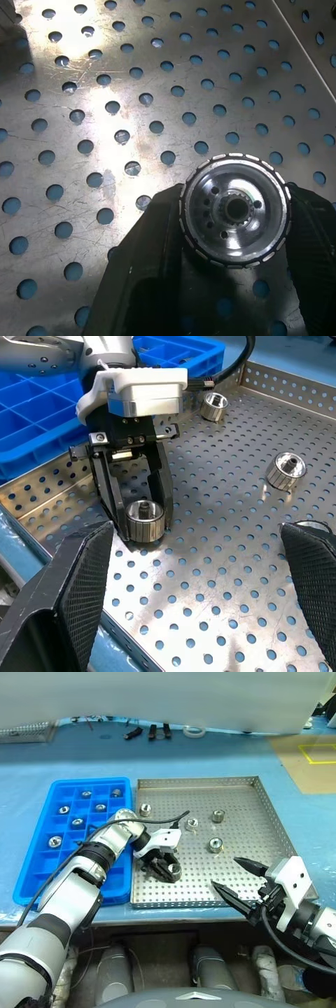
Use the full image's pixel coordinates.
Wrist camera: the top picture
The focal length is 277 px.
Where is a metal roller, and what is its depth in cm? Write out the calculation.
Position in the image: (234, 209)
Edge pixels: (235, 153), (235, 267)
Apparent size = 267 - 153 = 114 px
Real size ≈ 3.9 cm
Distance = focal length × real size / apparent size = 277 × 3.9 / 114 = 9.5 cm
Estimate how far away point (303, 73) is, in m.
0.136
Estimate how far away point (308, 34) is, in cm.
14.2
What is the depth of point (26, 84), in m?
0.116
